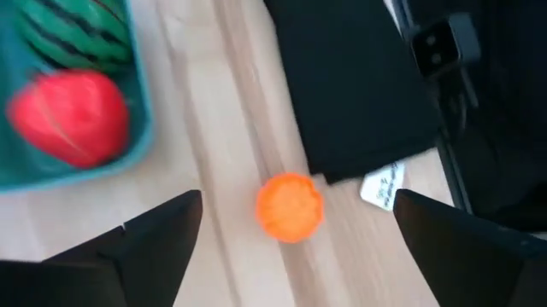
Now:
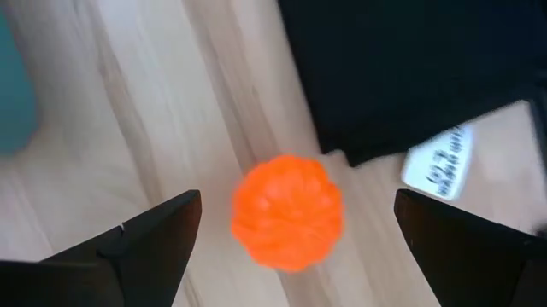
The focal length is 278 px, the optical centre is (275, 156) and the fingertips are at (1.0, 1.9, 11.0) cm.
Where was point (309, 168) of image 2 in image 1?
[304, 180]
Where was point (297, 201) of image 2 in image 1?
[295, 198]
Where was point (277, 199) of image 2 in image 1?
[283, 196]
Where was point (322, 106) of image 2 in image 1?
[312, 146]
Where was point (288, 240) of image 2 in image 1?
[289, 222]
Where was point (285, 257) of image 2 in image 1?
[287, 233]
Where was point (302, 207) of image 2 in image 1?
[298, 202]
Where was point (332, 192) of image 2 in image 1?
[317, 196]
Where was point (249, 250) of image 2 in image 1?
[267, 227]
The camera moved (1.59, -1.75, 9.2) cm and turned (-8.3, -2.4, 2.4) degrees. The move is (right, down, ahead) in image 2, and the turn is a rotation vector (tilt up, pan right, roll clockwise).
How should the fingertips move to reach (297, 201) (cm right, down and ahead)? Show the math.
In image 1: (295, 198)
Lens distortion: small
With the camera's turn undone = (295, 198) rotated by (8.3, 2.4, -2.4) degrees = (307, 156)
Parallax in y = 156 - 201 = -45 px
Pixels from centre = 156 - 156 = 0 px
Depth = (focal length * move down - pixels from centre * move ahead) / parallax = (278 * (-1.75) - 0 * 9.2) / (-45) = (-486.5 - 0) / (-45) = -486.5 / (-45) = 10.8 cm
Right of the camera = (x - centre x) * depth / focal length = (297 - 275) * 10.8 / 278 = 0.9 cm
Down from the camera = (y - centre y) * depth / focal length = (201 - 156) * 10.8 / 278 = 1.7 cm
From the fingertips = (right, down, depth) - fingertips = (0.9, 1.7, 10.8) - (1.0, 1.9, 11.0) = (-0.1, -0.2, -0.2) cm
Is that point where the fingertips would close? yes
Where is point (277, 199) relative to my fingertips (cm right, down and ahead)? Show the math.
In image 1: (283, 196)
Lens distortion: small
With the camera's turn undone = (283, 196) rotated by (8.3, 2.4, -2.4) degrees = (295, 155)
Parallax in y = 155 - 199 = -44 px
Pixels from centre = 155 - 156 = -1 px
Depth = (focal length * move down - pixels from centre * move ahead) / parallax = (278 * (-1.75) - (-1) * 9.2) / (-44) = (-486.5 - (-9.2)) / (-44) = -477.3 / (-44) = 10.8 cm
Right of the camera = (x - centre x) * depth / focal length = (277 - 275) * 10.8 / 278 = 0.1 cm
Down from the camera = (y - centre y) * depth / focal length = (199 - 156) * 10.8 / 278 = 1.7 cm
From the fingertips = (right, down, depth) - fingertips = (0.1, 1.7, 10.8) - (1.0, 1.9, 11.0) = (-0.9, -0.2, -0.2) cm
Is that point where the fingertips would close? yes
